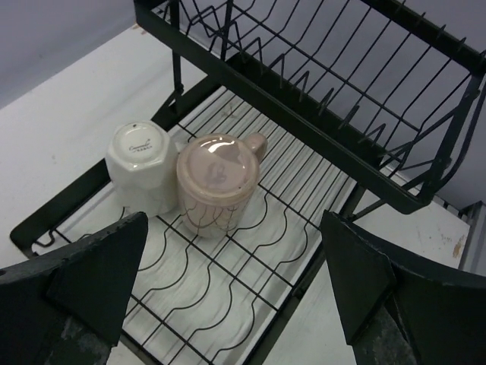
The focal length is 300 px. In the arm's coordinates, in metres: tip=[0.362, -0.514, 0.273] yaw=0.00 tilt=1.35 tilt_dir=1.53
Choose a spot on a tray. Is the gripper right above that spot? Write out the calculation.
Tray: at (208, 296)
Going straight down, the gripper lands at: (206, 301)
Gap right in the picture ≈ 0.002 m
Gap up in the picture ≈ 0.006 m
Picture right, in the arm's axes = (cos(yaw), sin(yaw)) = (cos(0.00), sin(0.00)) = (1.000, 0.000)
Picture up, in the arm's axes = (-sin(yaw), cos(yaw)) = (0.000, 1.000)
Move = gap right * picture right + gap up * picture up = 0.002 * (1.000, 0.000) + 0.006 * (0.000, 1.000) = (0.002, 0.006) m
Goal = tip + move = (0.362, -0.514) + (0.002, 0.006) = (0.364, -0.508) m
Length of the move = sqrt(0.002^2 + 0.006^2) = 0.006 m
Lined up (within 0.02 m)? 0.006 < 0.02, so yes
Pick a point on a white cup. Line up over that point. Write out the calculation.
White cup: at (140, 160)
Going straight down, the gripper lands at: (206, 301)
Gap right in the picture ≈ -0.077 m
Gap up in the picture ≈ 0.112 m
Picture right, in the arm's axes = (cos(yaw), sin(yaw)) = (cos(0.00), sin(0.00)) = (1.000, 0.000)
Picture up, in the arm's axes = (-sin(yaw), cos(yaw)) = (0.000, 1.000)
Move = gap right * picture right + gap up * picture up = -0.077 * (1.000, 0.000) + 0.112 * (0.000, 1.000) = (-0.077, 0.112) m
Goal = tip + move = (0.362, -0.514) + (-0.077, 0.112) = (0.285, -0.402) m
Length of the move = sqrt((-0.077)^2 + 0.112^2) = 0.136 m
Lined up already (within 0.02 m)? 0.136 >= 0.02, so no
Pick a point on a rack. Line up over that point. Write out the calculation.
Rack: at (372, 84)
Going straight down, the gripper lands at: (206, 301)
Gap right in the picture ≈ 0.220 m
Gap up in the picture ≈ 0.291 m
Picture right, in the arm's axes = (cos(yaw), sin(yaw)) = (cos(0.00), sin(0.00)) = (1.000, 0.000)
Picture up, in the arm's axes = (-sin(yaw), cos(yaw)) = (0.000, 1.000)
Move = gap right * picture right + gap up * picture up = 0.220 * (1.000, 0.000) + 0.291 * (0.000, 1.000) = (0.220, 0.291) m
Goal = tip + move = (0.362, -0.514) + (0.220, 0.291) = (0.582, -0.223) m
Length of the move = sqrt(0.220^2 + 0.291^2) = 0.365 m
Lined up already (within 0.02 m)? 0.365 >= 0.02, so no
